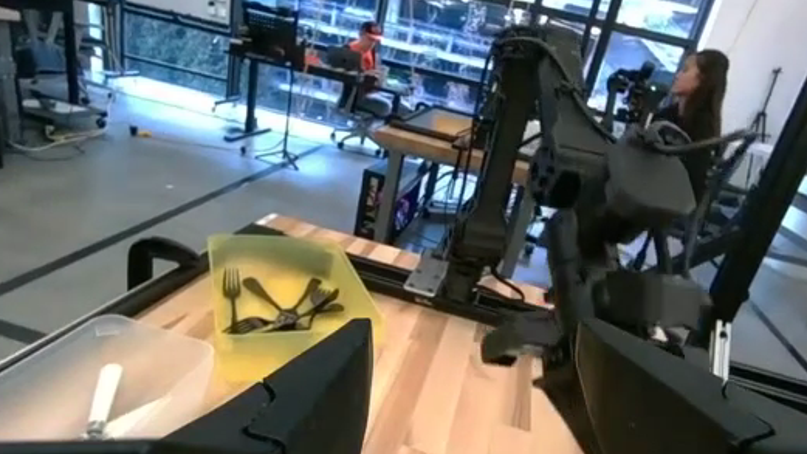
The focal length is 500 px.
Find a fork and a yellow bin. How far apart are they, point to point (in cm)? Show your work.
Fork: pixel (230, 282), depth ≈ 69.1 cm
Yellow bin: pixel (278, 259), depth ≈ 75.7 cm
Offset in the image plane ≈ 5.6 cm
Depth offset = 75.7 - 69.1 = 6.6 cm
Straight-line distance = √(offset in the image plane² + depth offset²) = √(5.6² + 6.6²) = 8.7 cm
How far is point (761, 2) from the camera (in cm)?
385.9
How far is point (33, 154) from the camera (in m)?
3.086
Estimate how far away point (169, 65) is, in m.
4.666
